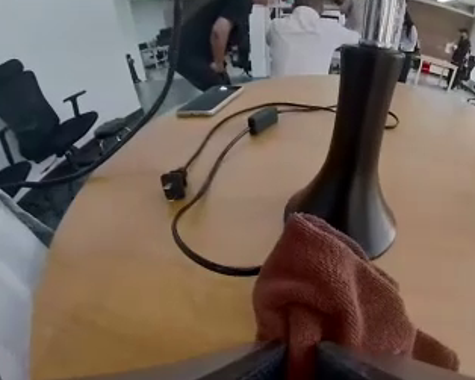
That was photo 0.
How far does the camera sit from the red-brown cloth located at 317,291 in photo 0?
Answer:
approximately 9.2 centimetres
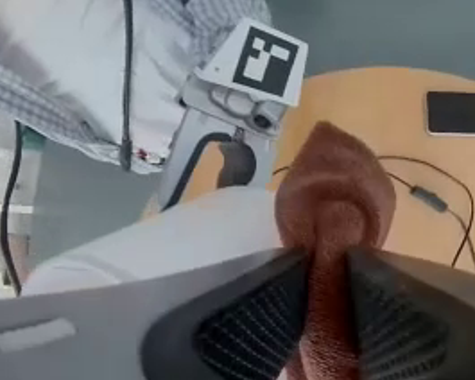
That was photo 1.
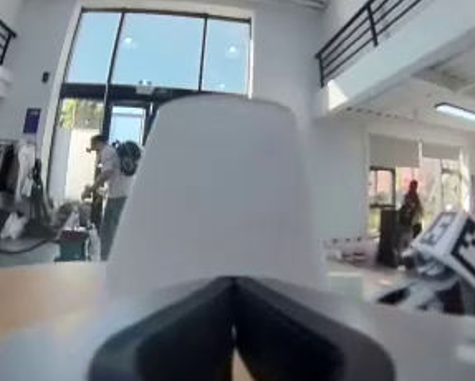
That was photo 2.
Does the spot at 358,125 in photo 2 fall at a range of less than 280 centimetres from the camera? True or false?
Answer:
false
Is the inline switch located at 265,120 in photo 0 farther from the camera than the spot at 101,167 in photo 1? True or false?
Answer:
false
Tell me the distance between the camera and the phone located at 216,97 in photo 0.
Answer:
approximately 47.4 centimetres
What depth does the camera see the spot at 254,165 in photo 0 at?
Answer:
approximately 26.5 centimetres
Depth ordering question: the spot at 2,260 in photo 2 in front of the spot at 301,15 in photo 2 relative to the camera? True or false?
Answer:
true
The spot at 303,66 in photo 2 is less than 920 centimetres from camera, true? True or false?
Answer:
true
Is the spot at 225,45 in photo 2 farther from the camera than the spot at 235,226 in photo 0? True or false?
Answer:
true
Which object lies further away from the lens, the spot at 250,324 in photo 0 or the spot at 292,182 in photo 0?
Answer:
the spot at 292,182 in photo 0
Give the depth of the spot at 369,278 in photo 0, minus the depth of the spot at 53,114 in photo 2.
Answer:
-328.0 centimetres
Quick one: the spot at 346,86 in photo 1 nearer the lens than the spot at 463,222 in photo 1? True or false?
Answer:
false
